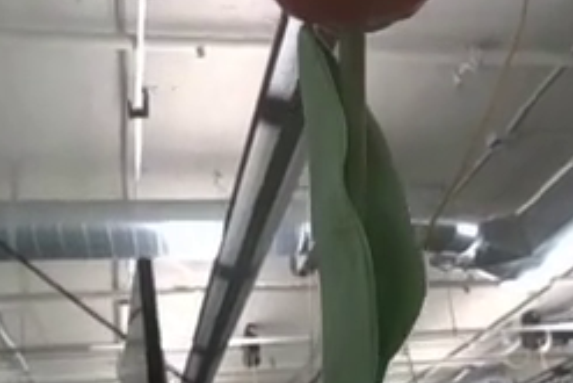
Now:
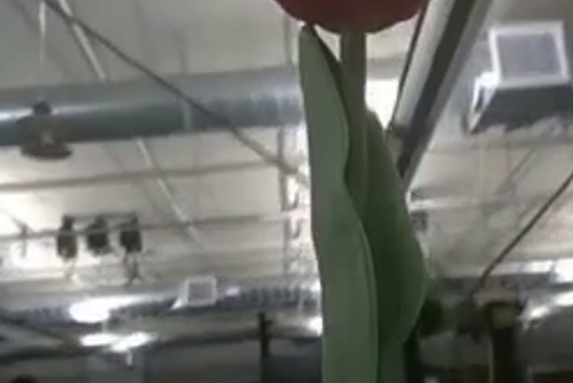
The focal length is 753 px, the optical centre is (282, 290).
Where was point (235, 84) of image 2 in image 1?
[67, 214]
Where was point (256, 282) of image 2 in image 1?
out of view
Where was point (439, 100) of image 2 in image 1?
[262, 244]
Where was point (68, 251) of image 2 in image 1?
out of view
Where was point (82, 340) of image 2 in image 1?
out of view
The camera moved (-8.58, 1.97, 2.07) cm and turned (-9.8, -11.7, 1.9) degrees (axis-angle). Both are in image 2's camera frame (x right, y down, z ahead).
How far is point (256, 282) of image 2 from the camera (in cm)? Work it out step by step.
In image 1: out of view, so can't triangulate
Depth ≈ 529.3 cm
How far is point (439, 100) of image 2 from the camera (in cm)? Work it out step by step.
In image 1: (262, 244)
Lens distortion: small
Without the rotation = (262, 244) rotated by (9.8, 11.7, -1.9) degrees = (415, 108)
Disparity in x = 415 − 439 = -24 px
Pixels from centre = 415 − 282 = 133 px
Depth = (focal length × move right − pixels from centre × move ahead) / disparity = (753 × (-8.58) − 133 × 2.07) / (-24) = (-6460.74 − 275.31) / (-24) = -6736.05 / (-24) = 280.7 cm
